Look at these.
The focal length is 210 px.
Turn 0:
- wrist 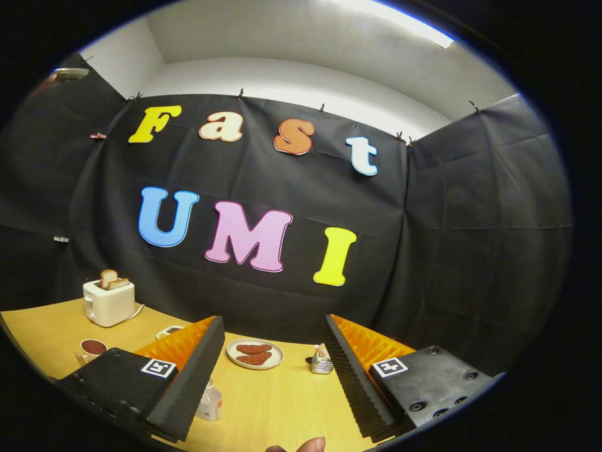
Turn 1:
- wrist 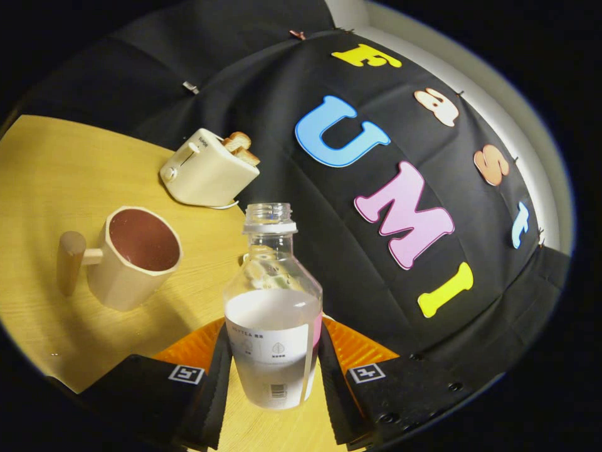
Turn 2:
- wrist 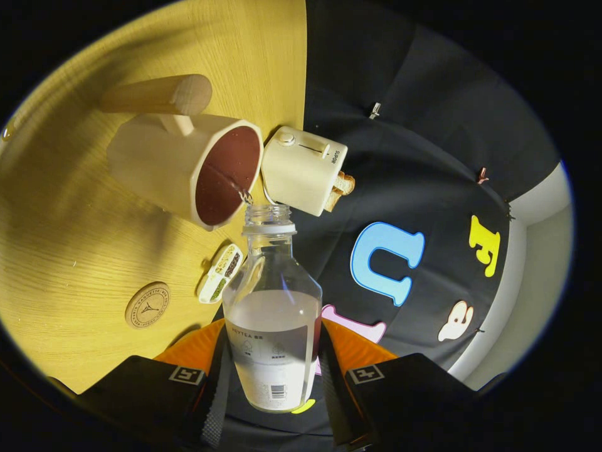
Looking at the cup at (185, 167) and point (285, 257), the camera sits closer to the cup at (185, 167).
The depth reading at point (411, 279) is seven hundred twelve millimetres.
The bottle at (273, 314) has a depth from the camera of ninety-three millimetres.
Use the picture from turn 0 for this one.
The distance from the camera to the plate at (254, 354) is five hundred fifty-nine millimetres.
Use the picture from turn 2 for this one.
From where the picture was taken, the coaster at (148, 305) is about one hundred ninety-one millimetres away.
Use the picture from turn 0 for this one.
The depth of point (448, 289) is six hundred forty-six millimetres.
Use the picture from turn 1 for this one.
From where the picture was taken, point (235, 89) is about seven hundred forty-four millimetres away.
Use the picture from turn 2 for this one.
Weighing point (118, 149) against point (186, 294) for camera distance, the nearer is point (118, 149).
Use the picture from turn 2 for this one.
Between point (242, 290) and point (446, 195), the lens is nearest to point (242, 290).
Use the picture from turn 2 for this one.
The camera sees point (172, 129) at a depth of seventy-four millimetres.
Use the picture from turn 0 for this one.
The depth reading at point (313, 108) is one thousand thirty-five millimetres.
